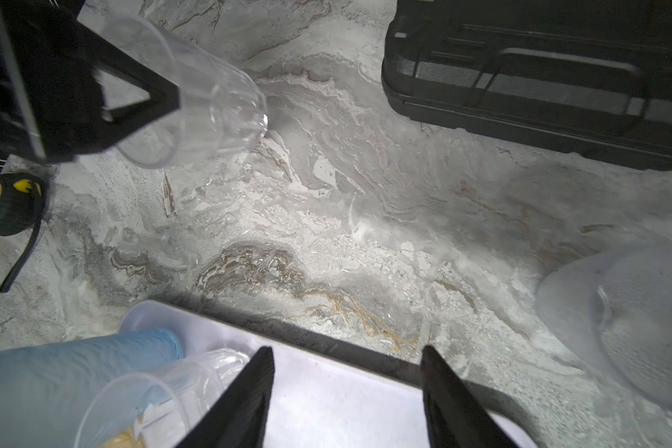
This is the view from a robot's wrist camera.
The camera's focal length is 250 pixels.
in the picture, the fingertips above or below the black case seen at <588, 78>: below
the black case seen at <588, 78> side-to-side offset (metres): 0.16 to the right
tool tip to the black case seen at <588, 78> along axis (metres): 0.12
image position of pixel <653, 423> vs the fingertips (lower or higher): lower
